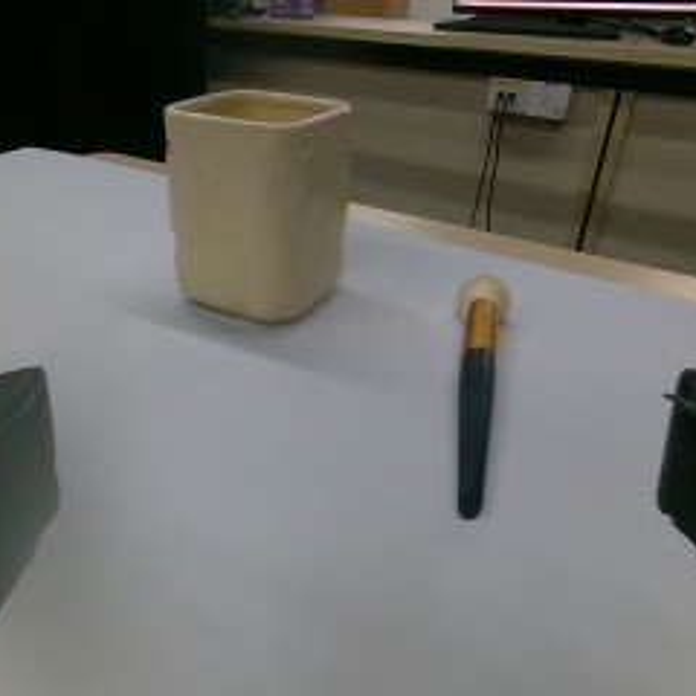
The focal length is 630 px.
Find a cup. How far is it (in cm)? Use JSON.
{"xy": [256, 160], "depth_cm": 29.7}
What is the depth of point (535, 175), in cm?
145.4
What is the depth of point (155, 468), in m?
0.25
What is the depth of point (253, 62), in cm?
166.6
